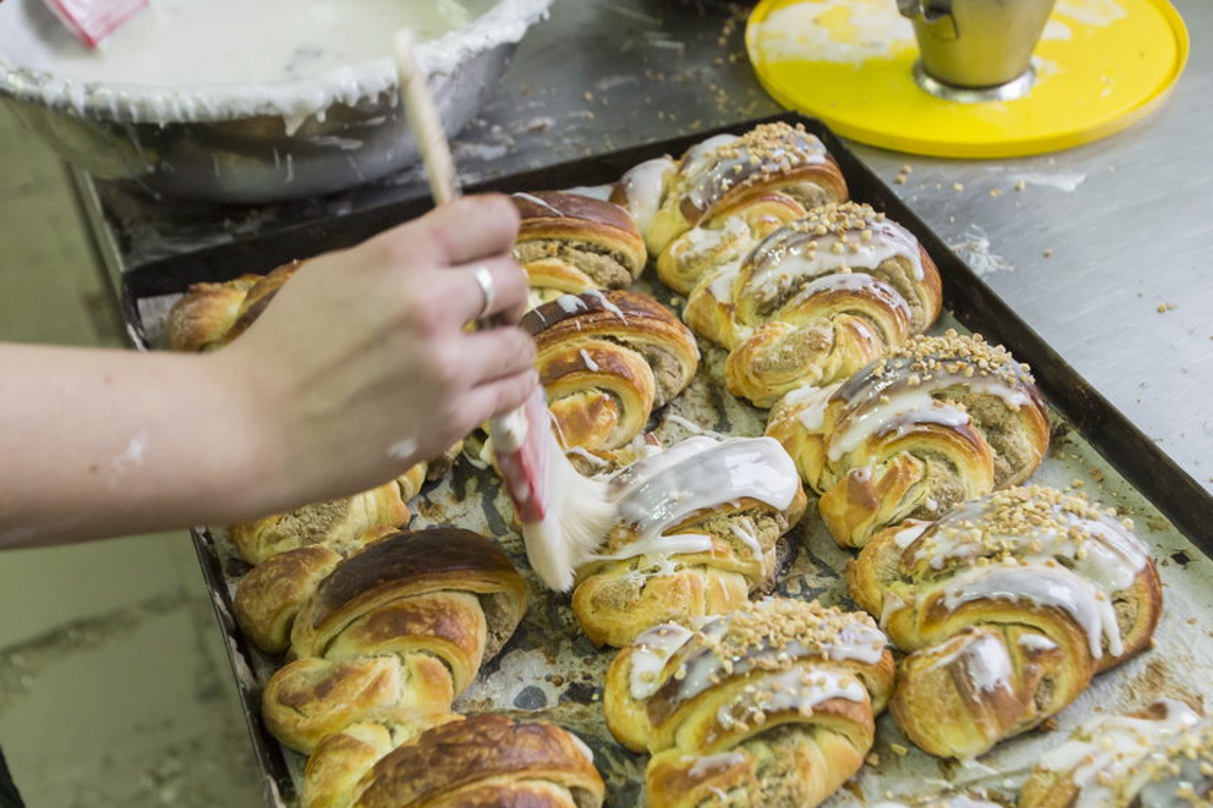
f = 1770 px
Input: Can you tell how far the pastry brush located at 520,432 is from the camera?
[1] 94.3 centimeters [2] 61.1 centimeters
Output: [2]
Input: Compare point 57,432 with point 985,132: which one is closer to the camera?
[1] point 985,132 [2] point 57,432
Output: [2]
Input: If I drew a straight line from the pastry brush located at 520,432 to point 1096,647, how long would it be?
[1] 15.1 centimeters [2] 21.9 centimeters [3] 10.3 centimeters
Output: [2]
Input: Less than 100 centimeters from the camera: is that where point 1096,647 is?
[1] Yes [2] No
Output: [1]
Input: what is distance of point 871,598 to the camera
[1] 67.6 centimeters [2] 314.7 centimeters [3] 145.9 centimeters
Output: [1]
